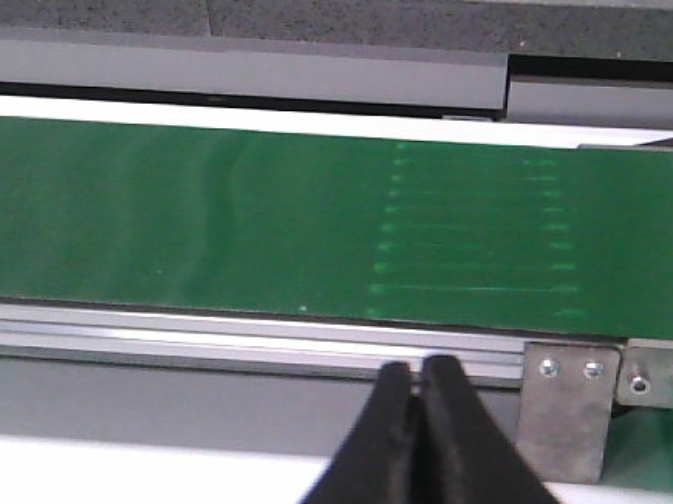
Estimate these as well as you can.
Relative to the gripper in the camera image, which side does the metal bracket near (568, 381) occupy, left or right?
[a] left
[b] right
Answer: b
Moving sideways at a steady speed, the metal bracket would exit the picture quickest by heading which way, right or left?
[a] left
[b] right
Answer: b
